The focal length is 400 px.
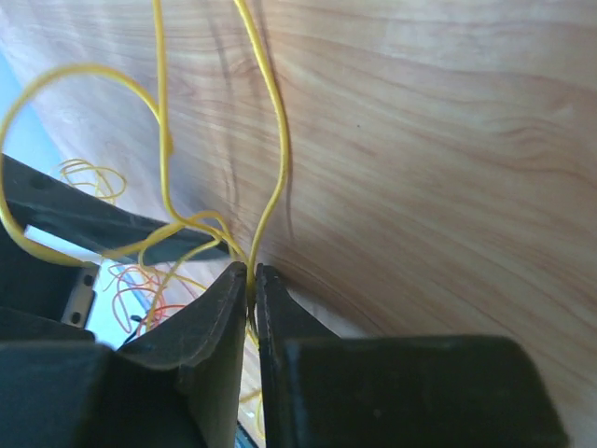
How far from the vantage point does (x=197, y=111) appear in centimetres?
12.8

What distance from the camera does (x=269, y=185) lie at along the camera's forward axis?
0.115 m

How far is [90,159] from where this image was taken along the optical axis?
38.0 centimetres

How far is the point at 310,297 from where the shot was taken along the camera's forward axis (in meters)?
0.133

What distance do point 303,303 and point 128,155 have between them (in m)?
0.162

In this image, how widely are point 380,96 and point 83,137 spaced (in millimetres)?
354

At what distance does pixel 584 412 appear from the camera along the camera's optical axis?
2.72 inches

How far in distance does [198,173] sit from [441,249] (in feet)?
0.353

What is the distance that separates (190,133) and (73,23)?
0.112m

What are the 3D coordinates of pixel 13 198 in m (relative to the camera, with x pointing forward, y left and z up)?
(0.149, 0.112, 0.010)

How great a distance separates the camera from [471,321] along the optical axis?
0.259 ft

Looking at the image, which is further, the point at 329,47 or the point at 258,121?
the point at 258,121

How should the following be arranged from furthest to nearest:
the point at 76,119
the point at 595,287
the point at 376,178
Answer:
the point at 76,119 → the point at 376,178 → the point at 595,287

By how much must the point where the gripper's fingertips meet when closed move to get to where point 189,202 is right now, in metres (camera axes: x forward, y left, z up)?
(0.036, 0.035, 0.027)

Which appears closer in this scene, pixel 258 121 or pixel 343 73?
pixel 343 73

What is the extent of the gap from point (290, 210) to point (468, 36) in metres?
0.068

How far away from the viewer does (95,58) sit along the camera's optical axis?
0.191 meters

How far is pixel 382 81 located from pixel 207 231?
11.6 centimetres

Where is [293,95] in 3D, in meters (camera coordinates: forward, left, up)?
(0.086, 0.001, 0.027)

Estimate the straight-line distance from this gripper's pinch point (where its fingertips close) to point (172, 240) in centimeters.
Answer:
3.9

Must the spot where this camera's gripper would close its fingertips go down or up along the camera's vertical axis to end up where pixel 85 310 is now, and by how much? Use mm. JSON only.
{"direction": "down", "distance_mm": 27}

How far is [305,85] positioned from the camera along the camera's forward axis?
81 millimetres

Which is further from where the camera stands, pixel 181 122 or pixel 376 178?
pixel 181 122

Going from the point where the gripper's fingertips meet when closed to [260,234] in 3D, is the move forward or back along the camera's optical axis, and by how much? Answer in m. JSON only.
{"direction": "back", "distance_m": 0.023}

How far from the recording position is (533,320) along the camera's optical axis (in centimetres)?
6.7

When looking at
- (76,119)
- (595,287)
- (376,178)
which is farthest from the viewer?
(76,119)

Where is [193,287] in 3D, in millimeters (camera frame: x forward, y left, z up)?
(284, 76, -46)
